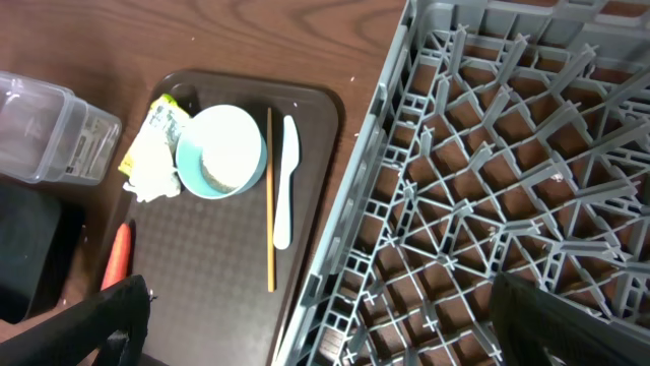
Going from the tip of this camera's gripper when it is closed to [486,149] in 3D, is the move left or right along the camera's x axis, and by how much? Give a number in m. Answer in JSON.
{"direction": "right", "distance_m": 0.146}

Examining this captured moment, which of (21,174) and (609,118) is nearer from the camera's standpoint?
(609,118)

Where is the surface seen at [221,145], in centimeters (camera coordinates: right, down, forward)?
(-13.5, -4.8, 44.7)

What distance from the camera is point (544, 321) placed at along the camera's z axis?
7.1cm

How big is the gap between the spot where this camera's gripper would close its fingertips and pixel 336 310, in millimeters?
301

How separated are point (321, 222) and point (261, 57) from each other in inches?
10.00

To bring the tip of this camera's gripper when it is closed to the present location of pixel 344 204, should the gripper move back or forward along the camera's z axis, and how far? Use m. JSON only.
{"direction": "forward", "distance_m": 0.213}

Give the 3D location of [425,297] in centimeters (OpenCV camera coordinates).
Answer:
(11.1, 12.5, 35.3)

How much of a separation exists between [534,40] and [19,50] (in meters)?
0.860

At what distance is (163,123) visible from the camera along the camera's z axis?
1.490 feet

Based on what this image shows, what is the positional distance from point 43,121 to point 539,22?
74.1 centimetres

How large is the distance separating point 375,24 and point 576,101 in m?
0.251

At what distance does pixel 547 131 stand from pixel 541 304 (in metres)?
0.323

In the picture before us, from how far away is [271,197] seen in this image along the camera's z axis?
1.391 feet

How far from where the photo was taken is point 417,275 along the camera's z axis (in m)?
0.362

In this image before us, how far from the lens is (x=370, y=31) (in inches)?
17.19

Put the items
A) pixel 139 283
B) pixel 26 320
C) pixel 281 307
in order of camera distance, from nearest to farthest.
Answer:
pixel 139 283, pixel 281 307, pixel 26 320

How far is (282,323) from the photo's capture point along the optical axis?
1.286 feet

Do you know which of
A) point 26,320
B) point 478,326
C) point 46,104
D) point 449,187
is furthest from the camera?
point 46,104

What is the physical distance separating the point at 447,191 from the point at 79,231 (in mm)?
537

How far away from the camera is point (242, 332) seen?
1.333 ft

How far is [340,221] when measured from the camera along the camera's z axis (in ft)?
1.019

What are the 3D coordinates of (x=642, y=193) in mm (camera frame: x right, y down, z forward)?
(310, 12, 316)

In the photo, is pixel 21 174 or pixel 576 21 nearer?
pixel 576 21

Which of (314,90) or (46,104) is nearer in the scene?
(314,90)

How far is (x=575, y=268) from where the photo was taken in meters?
0.321

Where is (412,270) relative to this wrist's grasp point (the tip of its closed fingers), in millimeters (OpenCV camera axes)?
(99, 62, 261)
